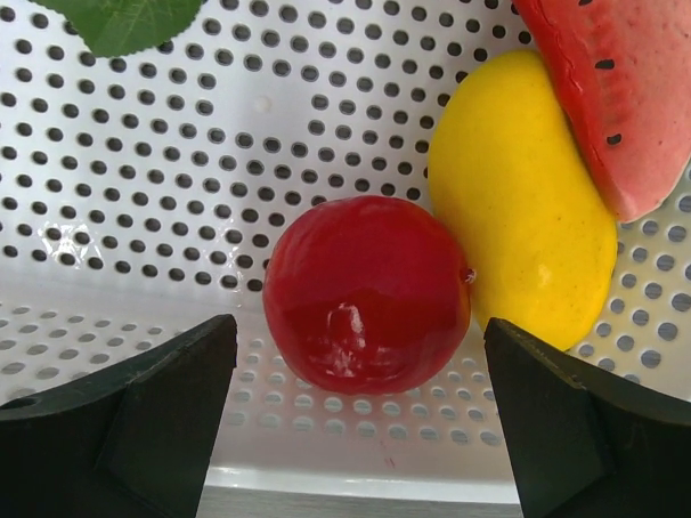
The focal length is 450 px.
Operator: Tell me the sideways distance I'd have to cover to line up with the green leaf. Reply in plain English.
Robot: The side offset from the fingertips to the green leaf works out to 9.5 cm left.
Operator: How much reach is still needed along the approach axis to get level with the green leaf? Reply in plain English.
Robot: In the pointing direction, the distance still to close between the jaws and the green leaf is 10.1 cm.
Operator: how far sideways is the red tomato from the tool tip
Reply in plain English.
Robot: The off-center distance of the red tomato from the gripper centerline is 0.4 cm right.
